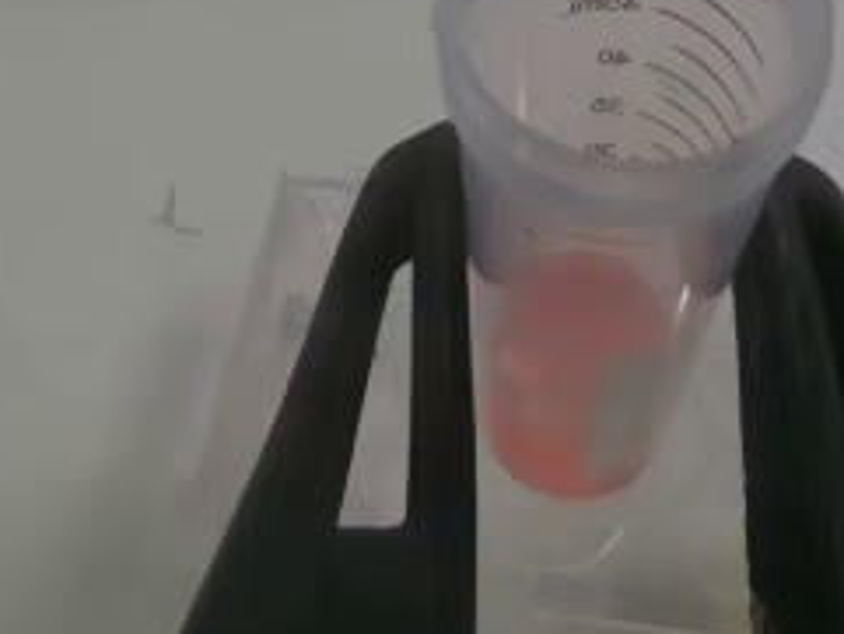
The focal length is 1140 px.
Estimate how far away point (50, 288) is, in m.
0.304
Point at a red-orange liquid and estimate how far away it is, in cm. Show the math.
Location: (586, 334)
Edges: (494, 356), (648, 390)
Span in pixels = sqrt((648 - 494)^2 + (390 - 356)^2) = 158 px
Physical span ≈ 1.8 cm
Depth = focal length * physical span / span in pixels = 1140 * 1.8 / 158 = 13.0 cm
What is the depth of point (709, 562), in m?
0.261
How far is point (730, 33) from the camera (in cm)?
11.3
